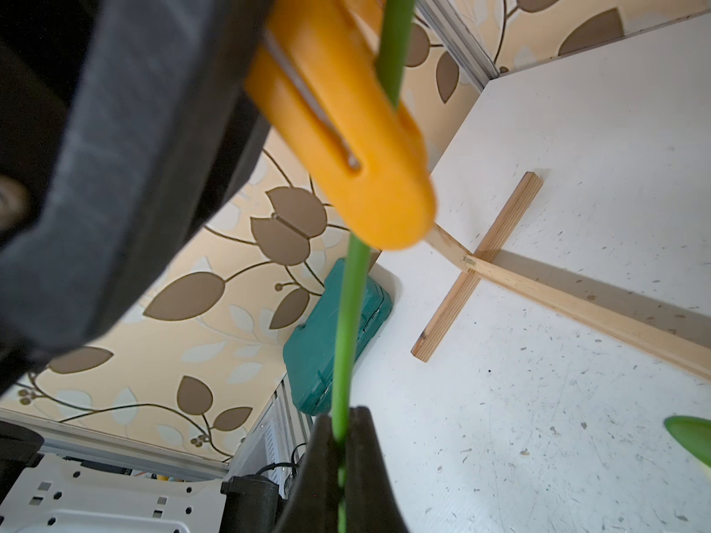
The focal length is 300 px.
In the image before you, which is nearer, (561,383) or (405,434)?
(561,383)

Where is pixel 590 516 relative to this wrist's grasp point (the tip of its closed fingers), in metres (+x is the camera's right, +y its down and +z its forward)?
(0.178, 0.123, 0.139)

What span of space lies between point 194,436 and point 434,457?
23.28 inches

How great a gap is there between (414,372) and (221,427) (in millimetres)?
528

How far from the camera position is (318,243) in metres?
0.622

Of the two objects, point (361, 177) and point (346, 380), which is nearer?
point (361, 177)

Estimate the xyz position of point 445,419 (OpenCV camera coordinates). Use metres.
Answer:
(0.102, 0.163, 0.353)

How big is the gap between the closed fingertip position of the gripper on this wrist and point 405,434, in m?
0.332

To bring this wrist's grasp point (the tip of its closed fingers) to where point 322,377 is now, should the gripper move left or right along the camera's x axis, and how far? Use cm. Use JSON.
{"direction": "left", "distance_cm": 5.1}

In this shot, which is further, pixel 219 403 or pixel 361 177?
pixel 219 403

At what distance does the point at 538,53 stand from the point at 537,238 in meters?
0.376

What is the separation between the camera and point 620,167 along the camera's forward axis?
0.331m

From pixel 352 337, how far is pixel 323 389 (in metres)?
0.473

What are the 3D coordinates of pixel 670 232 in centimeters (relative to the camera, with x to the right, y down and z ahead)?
(27.0, -2.7, 27.4)

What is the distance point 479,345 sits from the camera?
1.188ft

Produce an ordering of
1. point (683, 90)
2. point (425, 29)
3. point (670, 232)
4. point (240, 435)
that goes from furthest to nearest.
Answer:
point (240, 435), point (425, 29), point (683, 90), point (670, 232)

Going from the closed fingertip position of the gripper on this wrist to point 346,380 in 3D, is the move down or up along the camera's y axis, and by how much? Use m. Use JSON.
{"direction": "up", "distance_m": 0.022}

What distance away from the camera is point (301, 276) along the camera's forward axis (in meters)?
0.632

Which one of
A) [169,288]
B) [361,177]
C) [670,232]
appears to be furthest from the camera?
[169,288]

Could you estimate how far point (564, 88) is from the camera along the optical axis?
0.440 metres

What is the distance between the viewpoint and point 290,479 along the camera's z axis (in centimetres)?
49.1

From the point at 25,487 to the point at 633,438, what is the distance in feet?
1.746

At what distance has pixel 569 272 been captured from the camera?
1.057 ft

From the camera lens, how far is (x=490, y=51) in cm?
59.8

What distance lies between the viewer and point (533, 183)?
394 mm

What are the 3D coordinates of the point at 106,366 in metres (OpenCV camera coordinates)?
(-0.482, 0.180, 0.550)

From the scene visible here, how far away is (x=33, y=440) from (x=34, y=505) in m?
0.058
